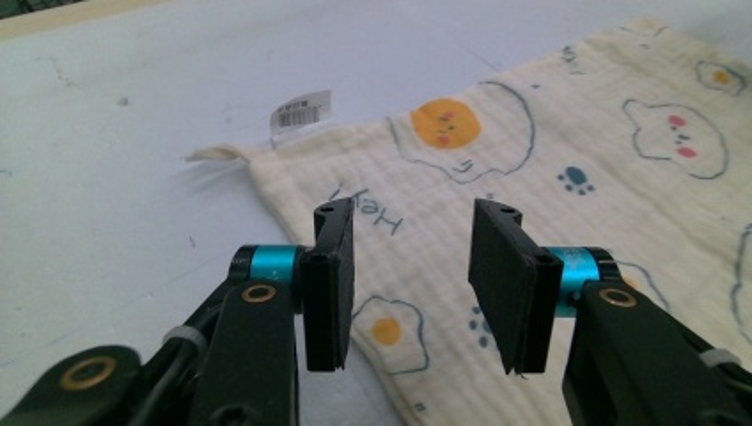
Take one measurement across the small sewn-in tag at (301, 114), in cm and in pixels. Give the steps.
Real span ≈ 3.3 cm
Edge pixels: (269, 123), (331, 106)
Span in the image = √((331 - 269)² + (123 - 106)²) = 64 px
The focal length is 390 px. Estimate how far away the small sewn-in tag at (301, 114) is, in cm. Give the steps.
Distance = focal length × real span / span in the image = 390 × 3.3 / 64 = 20.1 cm
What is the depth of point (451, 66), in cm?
22.9
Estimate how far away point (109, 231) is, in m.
0.153
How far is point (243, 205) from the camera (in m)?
0.163
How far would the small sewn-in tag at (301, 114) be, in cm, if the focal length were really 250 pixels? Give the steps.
Distance = focal length × real span / span in the image = 250 × 3.3 / 64 = 12.9 cm
